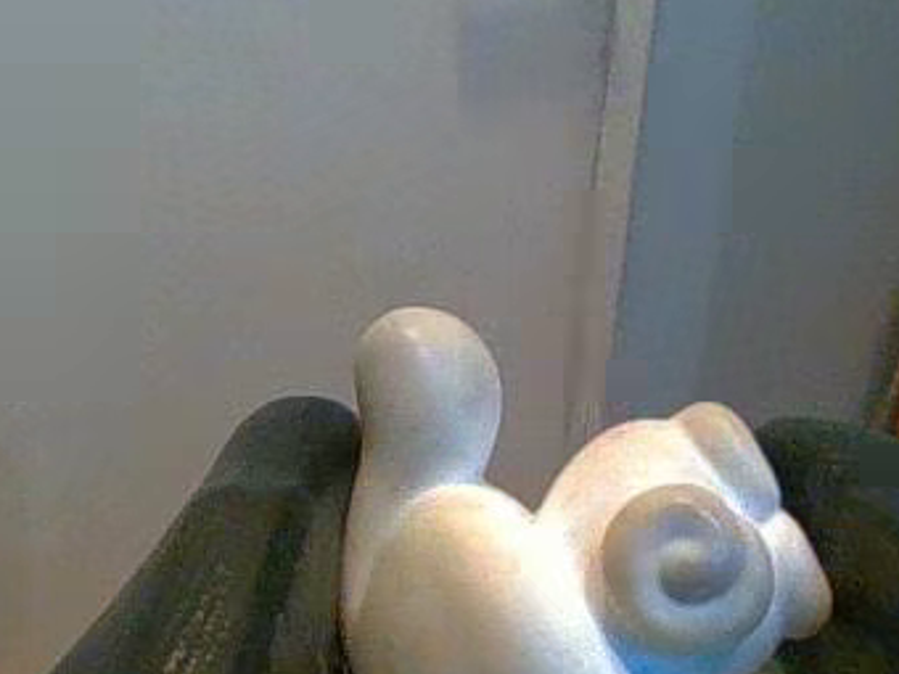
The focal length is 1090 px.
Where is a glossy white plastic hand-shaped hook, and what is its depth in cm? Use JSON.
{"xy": [559, 667], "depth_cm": 7.1}
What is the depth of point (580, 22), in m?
0.812
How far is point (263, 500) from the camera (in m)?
0.076
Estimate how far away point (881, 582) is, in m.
0.075
